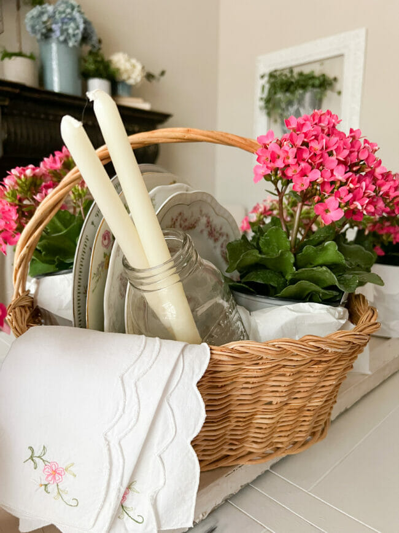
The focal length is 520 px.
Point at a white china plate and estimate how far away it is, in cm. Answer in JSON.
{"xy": [90, 238], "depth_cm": 55.3}
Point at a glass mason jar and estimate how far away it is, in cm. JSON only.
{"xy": [196, 291], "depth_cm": 50.7}
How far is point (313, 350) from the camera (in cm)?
44.8
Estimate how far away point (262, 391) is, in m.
0.464
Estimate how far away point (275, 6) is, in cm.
223.9
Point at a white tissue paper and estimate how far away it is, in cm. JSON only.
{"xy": [294, 320], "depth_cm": 52.1}
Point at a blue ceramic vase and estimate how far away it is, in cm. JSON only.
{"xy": [60, 67], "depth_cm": 164.4}
